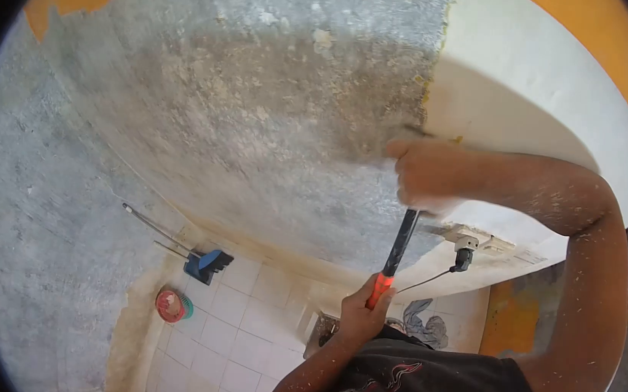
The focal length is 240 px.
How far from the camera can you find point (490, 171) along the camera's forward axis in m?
0.192

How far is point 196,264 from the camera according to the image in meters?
1.760

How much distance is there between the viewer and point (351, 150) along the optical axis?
0.342 metres

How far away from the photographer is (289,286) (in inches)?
69.47

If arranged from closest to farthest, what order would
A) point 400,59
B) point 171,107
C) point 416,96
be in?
point 400,59, point 416,96, point 171,107

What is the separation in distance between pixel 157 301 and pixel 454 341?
2.556 metres

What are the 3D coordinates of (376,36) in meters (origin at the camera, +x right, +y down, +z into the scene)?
(0.056, -0.150, 0.176)

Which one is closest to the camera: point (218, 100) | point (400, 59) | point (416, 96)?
point (400, 59)

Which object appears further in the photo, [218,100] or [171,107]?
[171,107]

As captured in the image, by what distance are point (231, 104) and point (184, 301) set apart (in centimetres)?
186.2

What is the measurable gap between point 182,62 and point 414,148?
0.351 meters

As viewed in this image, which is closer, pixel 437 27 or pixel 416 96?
pixel 437 27

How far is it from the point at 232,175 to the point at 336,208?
0.285 m

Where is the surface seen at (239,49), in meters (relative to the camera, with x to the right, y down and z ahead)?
(-0.093, -0.182, 0.238)

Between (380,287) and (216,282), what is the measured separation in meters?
1.787

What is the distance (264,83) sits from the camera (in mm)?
281

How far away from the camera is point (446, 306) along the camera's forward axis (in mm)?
1613

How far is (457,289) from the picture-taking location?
742 millimetres

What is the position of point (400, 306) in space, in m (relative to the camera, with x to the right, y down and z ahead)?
(0.712, 0.910, 1.693)

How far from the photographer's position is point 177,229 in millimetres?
1615

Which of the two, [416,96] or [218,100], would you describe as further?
[218,100]

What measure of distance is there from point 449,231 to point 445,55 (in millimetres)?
378

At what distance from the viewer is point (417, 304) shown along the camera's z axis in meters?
1.679
